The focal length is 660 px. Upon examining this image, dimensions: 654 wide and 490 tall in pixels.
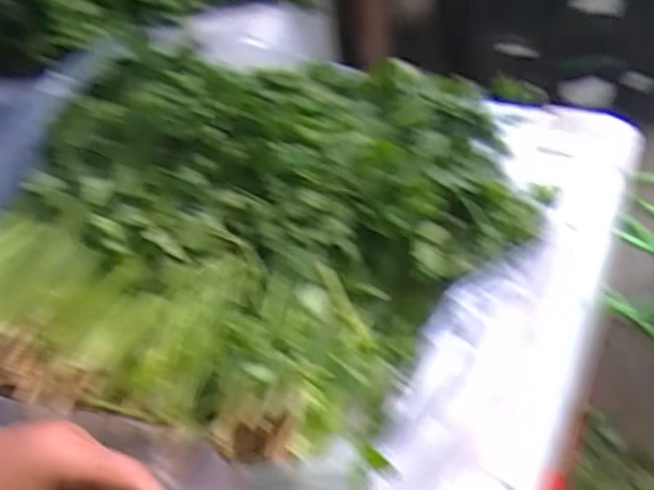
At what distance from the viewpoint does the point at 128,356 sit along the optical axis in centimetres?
43.0

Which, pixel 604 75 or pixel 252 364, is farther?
pixel 604 75

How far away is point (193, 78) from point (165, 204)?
0.134m

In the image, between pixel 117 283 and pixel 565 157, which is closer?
pixel 117 283

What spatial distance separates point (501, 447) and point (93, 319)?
270 millimetres

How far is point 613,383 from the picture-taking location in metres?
0.758

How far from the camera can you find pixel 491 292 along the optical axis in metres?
0.400

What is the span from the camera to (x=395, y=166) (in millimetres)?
457

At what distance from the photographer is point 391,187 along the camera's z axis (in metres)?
0.458

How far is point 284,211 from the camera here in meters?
0.472

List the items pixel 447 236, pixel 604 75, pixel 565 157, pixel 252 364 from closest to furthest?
pixel 252 364 → pixel 447 236 → pixel 565 157 → pixel 604 75

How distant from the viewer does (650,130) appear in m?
1.126

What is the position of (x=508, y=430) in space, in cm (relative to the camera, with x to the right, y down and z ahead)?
(11.3, 11.5, 40.2)

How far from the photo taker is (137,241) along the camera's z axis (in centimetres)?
46.2

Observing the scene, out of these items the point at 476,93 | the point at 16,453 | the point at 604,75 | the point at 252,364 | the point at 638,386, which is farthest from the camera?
the point at 604,75

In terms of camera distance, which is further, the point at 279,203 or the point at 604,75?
the point at 604,75

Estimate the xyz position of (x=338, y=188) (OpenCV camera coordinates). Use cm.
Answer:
(0.9, -4.0, 47.0)

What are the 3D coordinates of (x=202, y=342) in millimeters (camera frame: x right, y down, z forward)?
(-76, 61, 427)

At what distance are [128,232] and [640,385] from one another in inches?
23.71

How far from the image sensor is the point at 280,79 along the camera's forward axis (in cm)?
54.4

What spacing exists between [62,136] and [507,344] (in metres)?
0.395

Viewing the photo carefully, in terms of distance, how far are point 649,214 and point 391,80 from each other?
0.612 metres

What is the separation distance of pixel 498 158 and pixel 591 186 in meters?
0.136
